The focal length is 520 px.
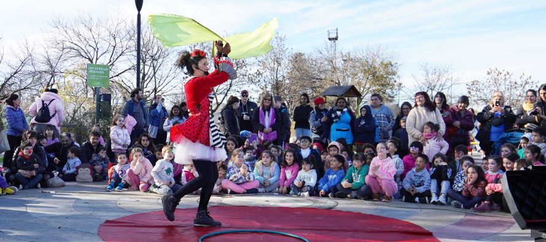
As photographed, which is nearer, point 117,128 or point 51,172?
point 51,172

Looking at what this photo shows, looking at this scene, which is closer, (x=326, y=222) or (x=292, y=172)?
(x=326, y=222)

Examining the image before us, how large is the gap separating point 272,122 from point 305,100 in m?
0.89

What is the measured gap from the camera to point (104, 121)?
43.8 feet

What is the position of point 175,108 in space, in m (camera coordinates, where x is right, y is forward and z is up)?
(-1.77, 9.40, 0.22)

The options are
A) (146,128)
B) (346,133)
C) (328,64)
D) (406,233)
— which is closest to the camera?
(406,233)

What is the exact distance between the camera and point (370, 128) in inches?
339

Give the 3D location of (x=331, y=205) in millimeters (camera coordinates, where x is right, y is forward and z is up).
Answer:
(694, 6113, -1003)

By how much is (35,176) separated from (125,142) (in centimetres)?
194

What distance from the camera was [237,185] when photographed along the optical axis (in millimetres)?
7188

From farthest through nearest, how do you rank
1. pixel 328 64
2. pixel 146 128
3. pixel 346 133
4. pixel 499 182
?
pixel 328 64, pixel 146 128, pixel 346 133, pixel 499 182

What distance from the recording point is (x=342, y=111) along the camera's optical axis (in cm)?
897

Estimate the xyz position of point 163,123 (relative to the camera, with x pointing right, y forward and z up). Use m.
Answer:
(-2.11, 9.92, -0.05)

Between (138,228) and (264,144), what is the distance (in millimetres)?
4767

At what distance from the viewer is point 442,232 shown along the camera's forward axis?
15.0ft

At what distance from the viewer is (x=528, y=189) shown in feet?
9.70

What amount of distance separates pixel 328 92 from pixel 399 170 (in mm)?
10121

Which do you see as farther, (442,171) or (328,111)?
(328,111)

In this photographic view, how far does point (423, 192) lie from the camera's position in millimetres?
6500

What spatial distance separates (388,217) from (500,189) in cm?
134

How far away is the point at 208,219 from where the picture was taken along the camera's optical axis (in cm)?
452

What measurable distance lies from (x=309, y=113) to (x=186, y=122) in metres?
5.25

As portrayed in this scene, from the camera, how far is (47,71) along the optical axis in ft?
84.5
